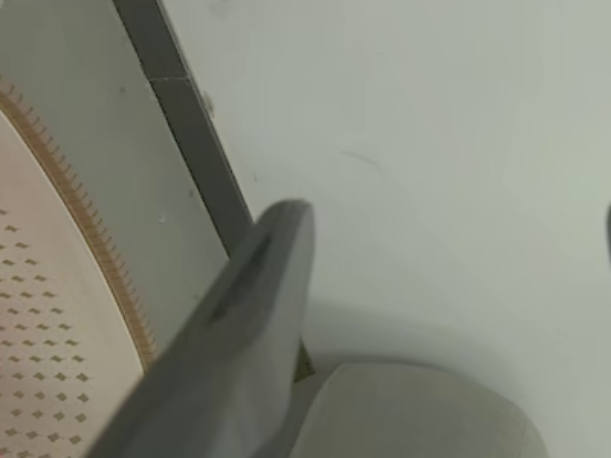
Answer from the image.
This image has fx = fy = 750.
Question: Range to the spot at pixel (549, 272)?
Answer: 70.3 centimeters or so.

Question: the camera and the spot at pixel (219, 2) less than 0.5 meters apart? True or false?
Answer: false

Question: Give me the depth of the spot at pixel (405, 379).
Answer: Depth: 77.5 centimeters.

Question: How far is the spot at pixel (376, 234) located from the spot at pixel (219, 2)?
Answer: It comes to 26.9 centimeters.

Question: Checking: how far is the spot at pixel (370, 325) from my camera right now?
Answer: Roughly 84.7 centimeters.

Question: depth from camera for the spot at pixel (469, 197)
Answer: 68.3 centimeters.

